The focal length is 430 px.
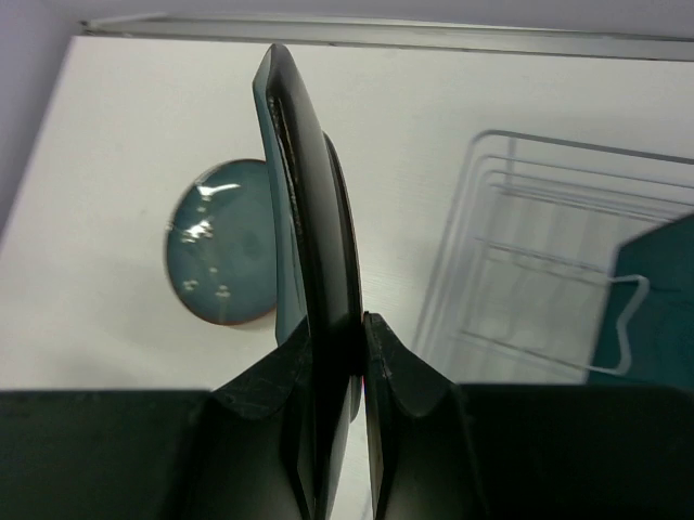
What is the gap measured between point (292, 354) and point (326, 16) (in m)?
0.612

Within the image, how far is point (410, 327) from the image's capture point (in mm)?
478

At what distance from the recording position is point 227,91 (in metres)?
0.629

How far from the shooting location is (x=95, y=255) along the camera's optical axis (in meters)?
0.650

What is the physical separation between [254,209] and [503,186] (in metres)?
0.303

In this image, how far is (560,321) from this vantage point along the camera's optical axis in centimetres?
43.0

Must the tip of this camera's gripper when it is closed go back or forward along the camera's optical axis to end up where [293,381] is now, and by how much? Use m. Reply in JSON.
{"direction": "back", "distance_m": 0.066}

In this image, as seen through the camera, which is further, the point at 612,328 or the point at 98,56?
the point at 98,56

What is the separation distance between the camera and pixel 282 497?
6.6 centimetres

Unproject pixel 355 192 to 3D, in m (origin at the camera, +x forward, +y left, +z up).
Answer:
(0.532, -0.015, 0.082)

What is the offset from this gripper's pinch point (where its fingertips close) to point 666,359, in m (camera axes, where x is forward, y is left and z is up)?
(0.152, -0.230, -0.051)

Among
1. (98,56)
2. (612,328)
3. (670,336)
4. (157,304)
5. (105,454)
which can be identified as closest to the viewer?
(105,454)

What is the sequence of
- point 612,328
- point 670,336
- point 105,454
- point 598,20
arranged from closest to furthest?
point 105,454 → point 670,336 → point 612,328 → point 598,20

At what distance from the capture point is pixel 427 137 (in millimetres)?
515

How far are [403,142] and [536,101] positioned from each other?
0.509 ft

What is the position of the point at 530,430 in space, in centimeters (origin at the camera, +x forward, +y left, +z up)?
(3.1, -1.4, -1.3)

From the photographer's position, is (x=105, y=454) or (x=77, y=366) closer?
(x=105, y=454)

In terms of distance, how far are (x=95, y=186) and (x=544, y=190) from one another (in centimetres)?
65.2

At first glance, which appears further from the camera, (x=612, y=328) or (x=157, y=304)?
(x=157, y=304)

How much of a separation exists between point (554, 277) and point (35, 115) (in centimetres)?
88.9

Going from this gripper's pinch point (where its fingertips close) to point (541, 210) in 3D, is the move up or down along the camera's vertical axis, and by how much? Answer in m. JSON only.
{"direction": "up", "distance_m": 0.072}

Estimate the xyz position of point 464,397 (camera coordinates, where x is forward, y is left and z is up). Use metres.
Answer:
(0.034, -0.010, -0.011)

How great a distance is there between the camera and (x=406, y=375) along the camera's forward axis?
8.6 cm

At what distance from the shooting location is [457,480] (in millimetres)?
36

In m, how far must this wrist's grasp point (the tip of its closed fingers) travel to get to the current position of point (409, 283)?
0.347

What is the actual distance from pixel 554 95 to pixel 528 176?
0.098 meters

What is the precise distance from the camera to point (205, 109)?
25.01 inches
